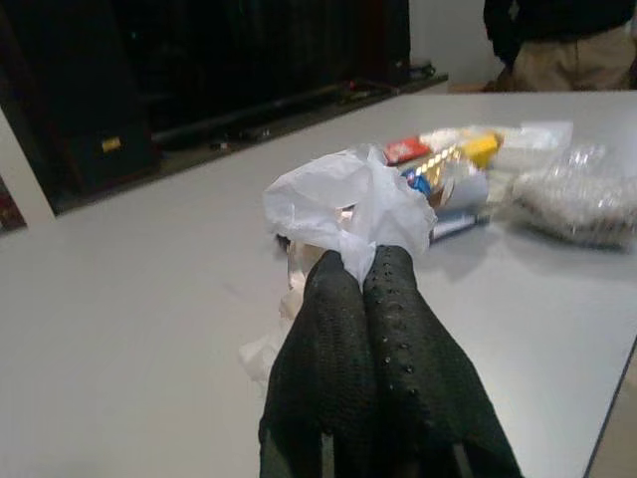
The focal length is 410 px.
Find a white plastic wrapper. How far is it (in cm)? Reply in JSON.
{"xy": [304, 203], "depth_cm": 10.1}
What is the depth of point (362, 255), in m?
0.092
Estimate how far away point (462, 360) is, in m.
0.062
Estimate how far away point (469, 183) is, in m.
0.348
